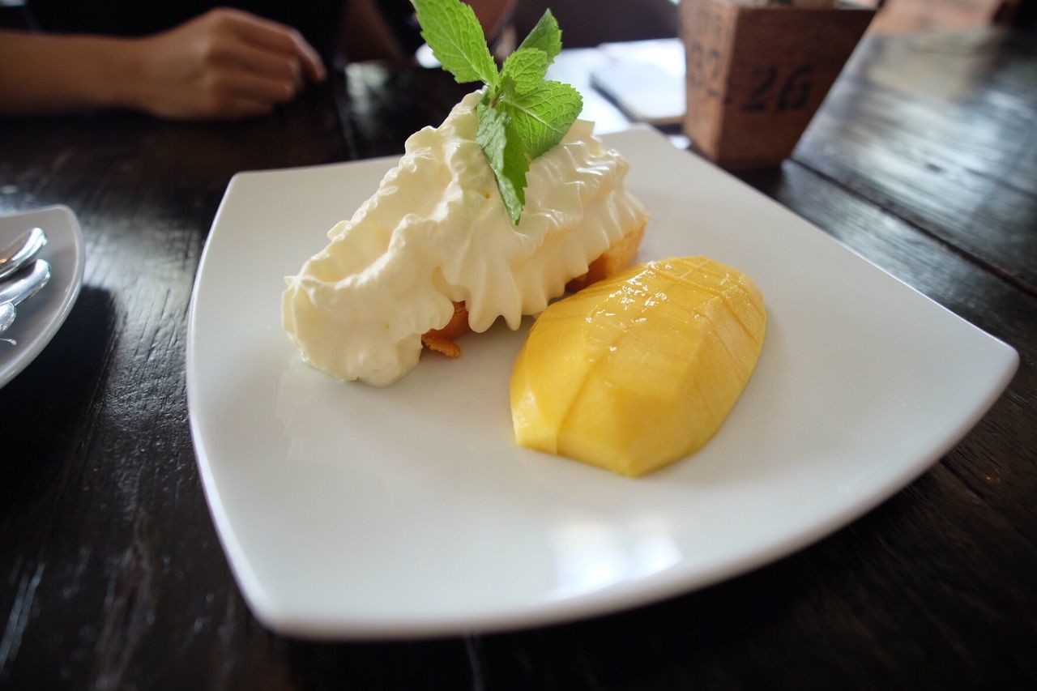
* **sensor-to-sliced mango distance:** 19 centimetres
* **estimated depth of the surface at (68, 395):** 22 centimetres
* **more distant of the surface at (469, 61) / the surface at (895, 518):** the surface at (469, 61)
* **estimated depth of the mint leaf near (503, 158):** 21 centimetres
* **distance from camera to the whipped cream swirl:** 21 centimetres
